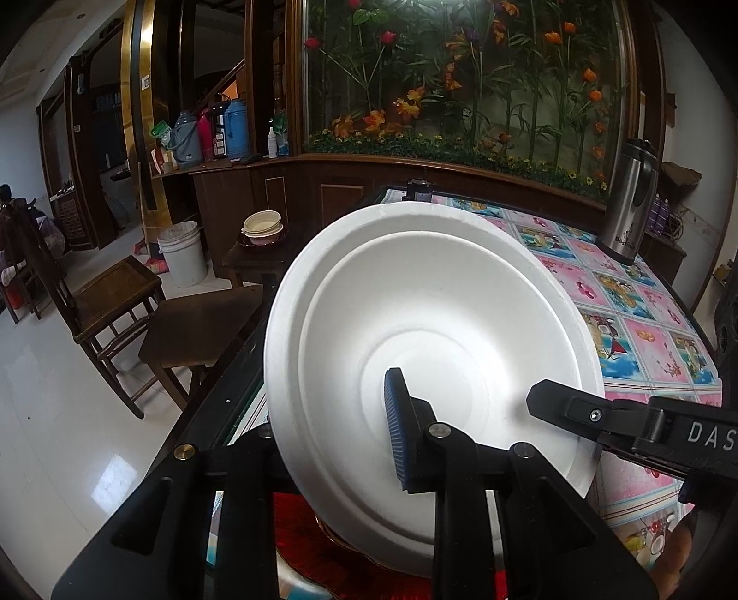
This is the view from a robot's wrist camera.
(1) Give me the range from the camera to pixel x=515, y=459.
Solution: 2.4 in
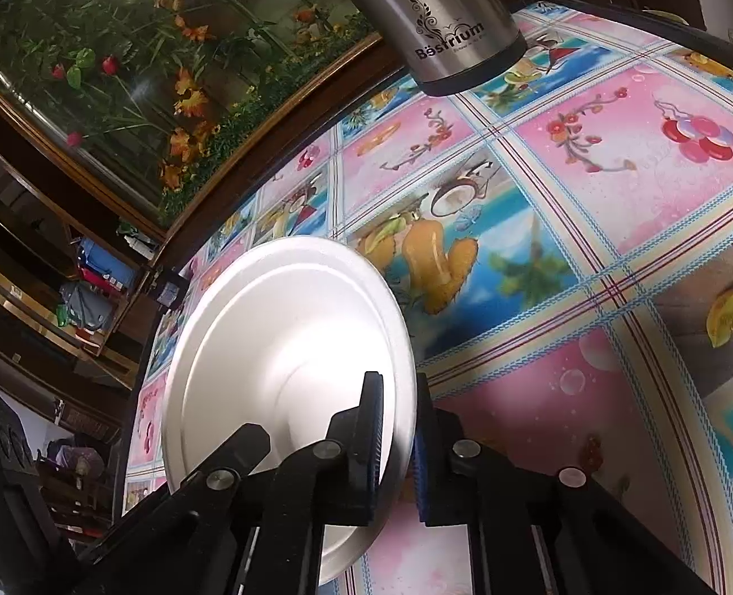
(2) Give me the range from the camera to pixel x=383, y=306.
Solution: 4.3 in
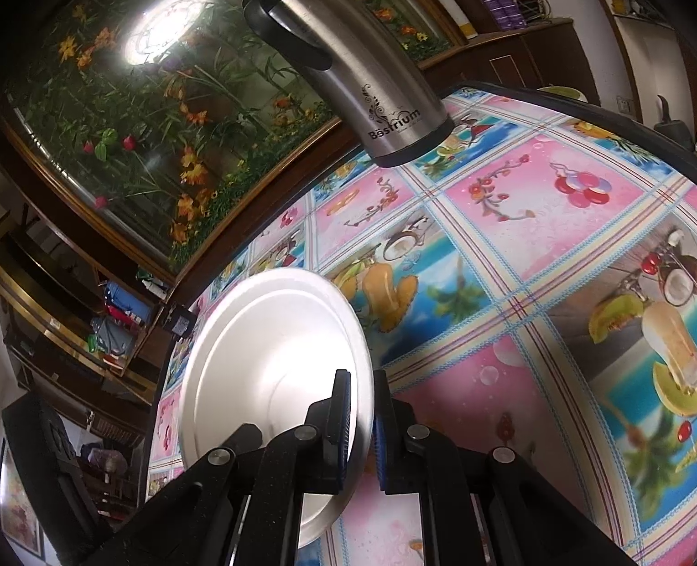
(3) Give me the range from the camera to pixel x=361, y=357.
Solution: 3.9 in
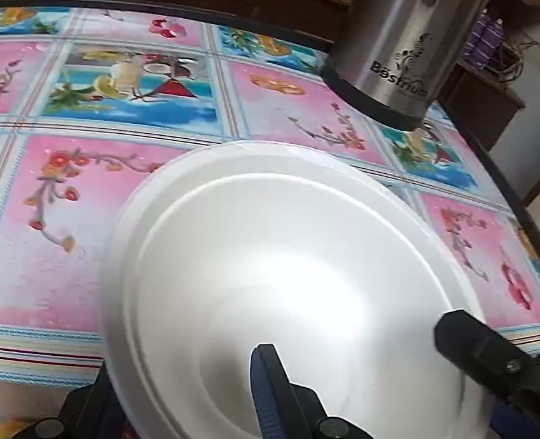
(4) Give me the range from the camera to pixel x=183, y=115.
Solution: 10.1 in
